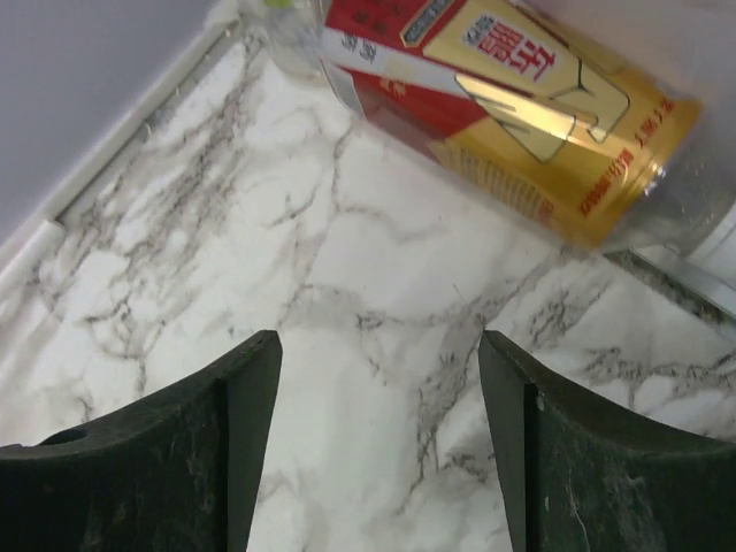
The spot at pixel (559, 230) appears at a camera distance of 19.0 centimeters.
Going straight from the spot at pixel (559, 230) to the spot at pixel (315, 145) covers 13.3 centimeters.
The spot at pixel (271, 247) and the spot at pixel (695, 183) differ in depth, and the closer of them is the spot at pixel (695, 183).
